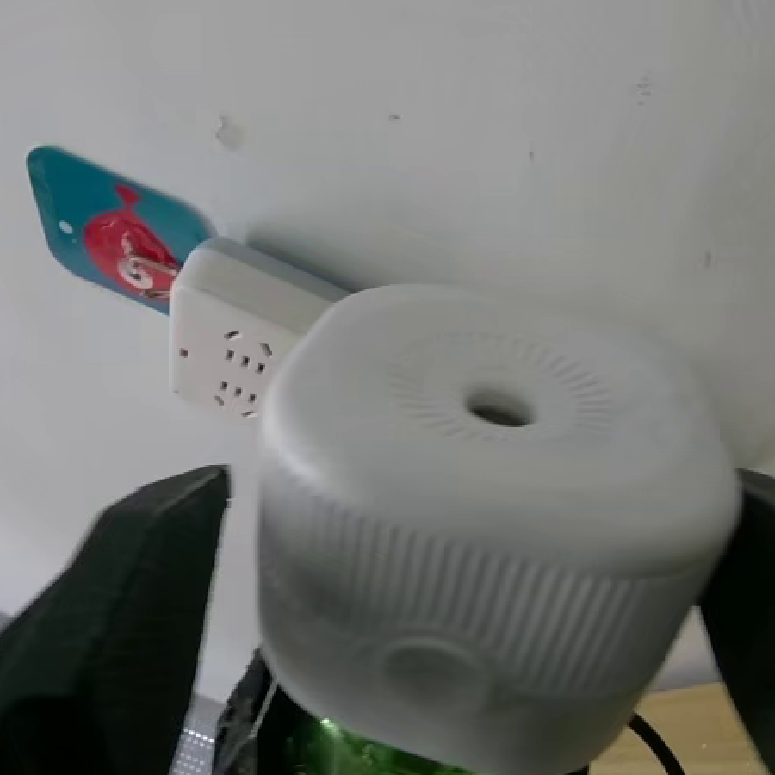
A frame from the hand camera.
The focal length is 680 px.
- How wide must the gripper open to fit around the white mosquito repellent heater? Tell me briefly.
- About 5.1 centimetres across.
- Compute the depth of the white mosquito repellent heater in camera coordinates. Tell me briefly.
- Roughly 6.8 centimetres.
